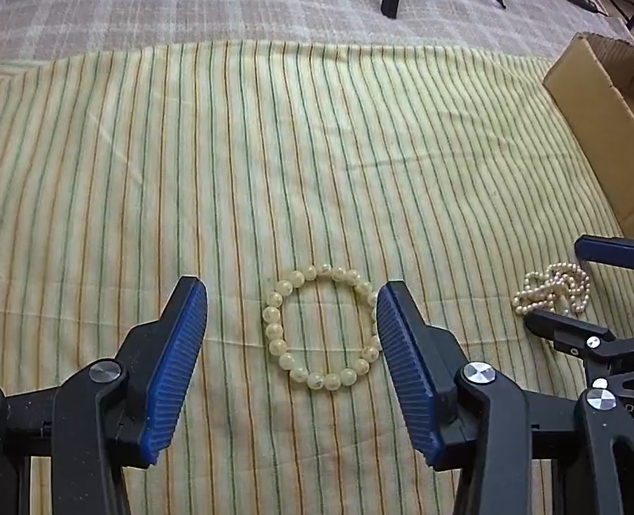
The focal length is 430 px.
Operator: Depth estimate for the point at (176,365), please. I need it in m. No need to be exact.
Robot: Approximately 0.09m.
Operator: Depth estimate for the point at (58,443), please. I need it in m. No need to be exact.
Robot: Approximately 0.06m.
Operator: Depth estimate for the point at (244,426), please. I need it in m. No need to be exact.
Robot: Approximately 0.17m.
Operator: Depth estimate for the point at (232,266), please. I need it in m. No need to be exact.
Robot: Approximately 0.20m.
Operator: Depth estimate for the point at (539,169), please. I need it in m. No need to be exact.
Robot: Approximately 0.28m.
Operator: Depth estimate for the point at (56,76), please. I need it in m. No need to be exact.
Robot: Approximately 0.20m.
